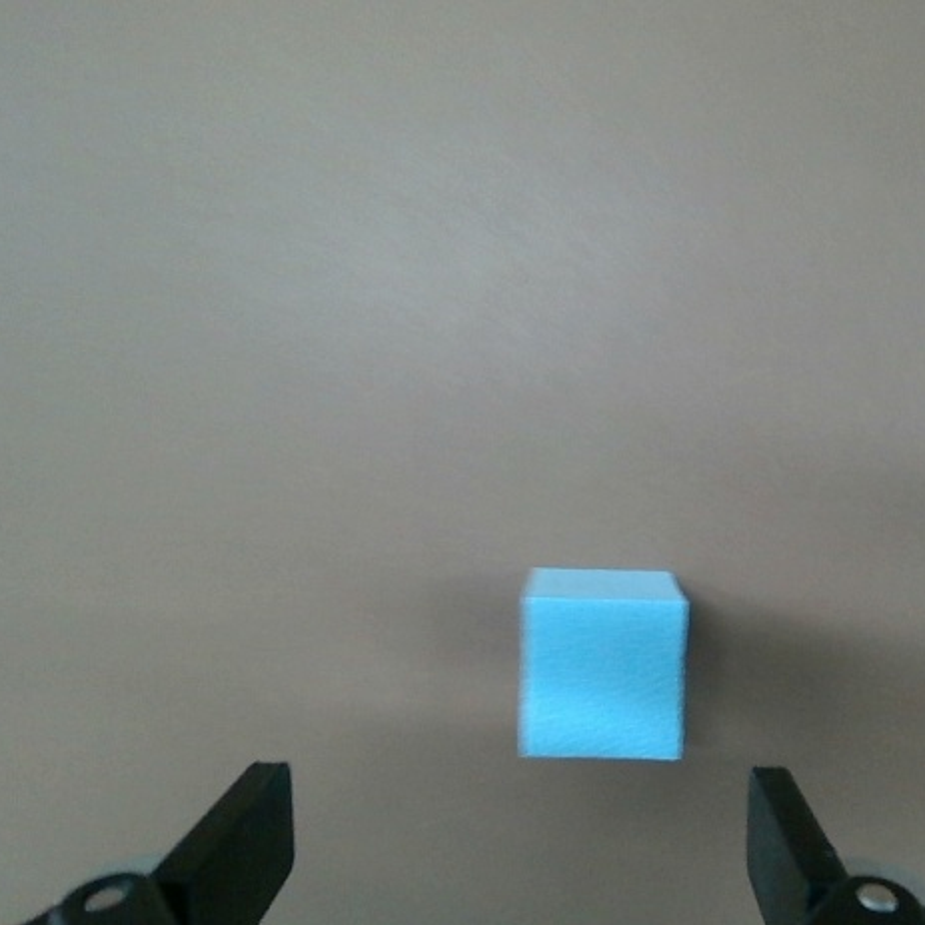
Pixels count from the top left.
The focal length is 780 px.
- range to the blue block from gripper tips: 12cm
